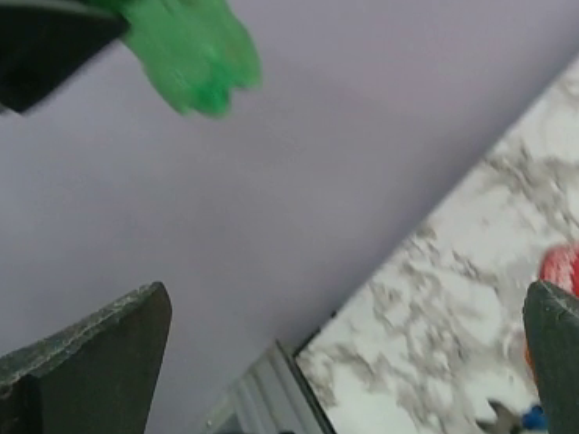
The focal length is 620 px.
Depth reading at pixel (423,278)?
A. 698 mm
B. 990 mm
A
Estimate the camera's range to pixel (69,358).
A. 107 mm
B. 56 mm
A
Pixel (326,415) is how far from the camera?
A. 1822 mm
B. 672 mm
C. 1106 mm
B
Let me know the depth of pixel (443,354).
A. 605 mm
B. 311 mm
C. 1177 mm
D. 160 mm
A
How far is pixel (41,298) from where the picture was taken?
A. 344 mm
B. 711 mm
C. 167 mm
B
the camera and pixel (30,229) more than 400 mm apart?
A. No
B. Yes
B
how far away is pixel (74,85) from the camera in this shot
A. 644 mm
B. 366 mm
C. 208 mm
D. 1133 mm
A
